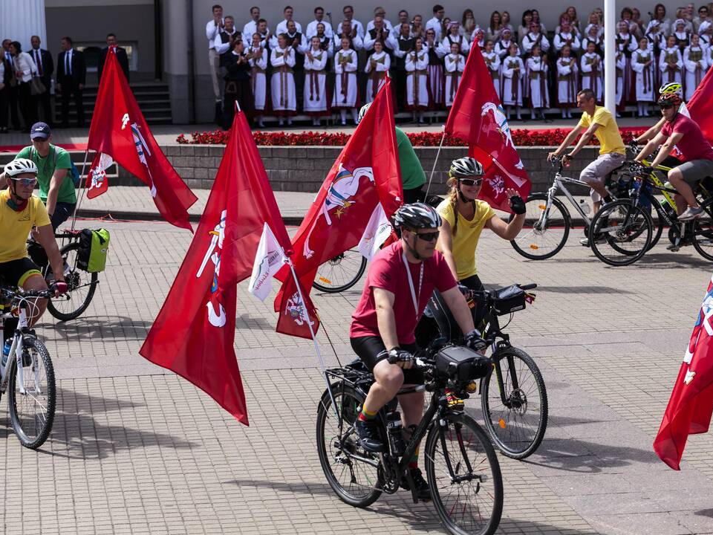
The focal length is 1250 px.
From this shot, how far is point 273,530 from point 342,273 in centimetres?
678

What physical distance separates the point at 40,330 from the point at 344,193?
11.8 ft

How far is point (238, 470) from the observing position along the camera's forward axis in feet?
24.4

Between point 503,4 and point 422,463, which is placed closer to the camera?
point 422,463

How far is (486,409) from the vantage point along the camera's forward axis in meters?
7.93

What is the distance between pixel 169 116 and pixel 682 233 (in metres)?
16.5

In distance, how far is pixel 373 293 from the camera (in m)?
6.50

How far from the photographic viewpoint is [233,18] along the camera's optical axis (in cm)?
2757

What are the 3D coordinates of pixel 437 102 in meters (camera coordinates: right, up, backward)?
(1.74, 3.58, -26.97)

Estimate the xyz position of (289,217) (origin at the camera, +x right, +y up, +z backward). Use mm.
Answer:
(-954, 712, -17685)

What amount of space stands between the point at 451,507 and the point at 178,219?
6496 mm

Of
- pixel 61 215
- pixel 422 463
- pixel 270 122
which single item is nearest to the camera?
pixel 422 463

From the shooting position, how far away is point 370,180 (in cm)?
953

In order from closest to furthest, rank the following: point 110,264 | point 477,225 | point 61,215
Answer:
point 477,225
point 61,215
point 110,264

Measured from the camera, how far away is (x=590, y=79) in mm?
27467

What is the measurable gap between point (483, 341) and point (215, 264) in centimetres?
195

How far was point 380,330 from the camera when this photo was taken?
634cm

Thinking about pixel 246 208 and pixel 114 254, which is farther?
pixel 114 254

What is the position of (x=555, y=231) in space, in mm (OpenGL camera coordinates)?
(2384, 431, -14897)

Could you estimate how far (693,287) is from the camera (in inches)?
514

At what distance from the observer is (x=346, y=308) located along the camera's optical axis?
12.2 metres

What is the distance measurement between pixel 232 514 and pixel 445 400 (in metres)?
1.39
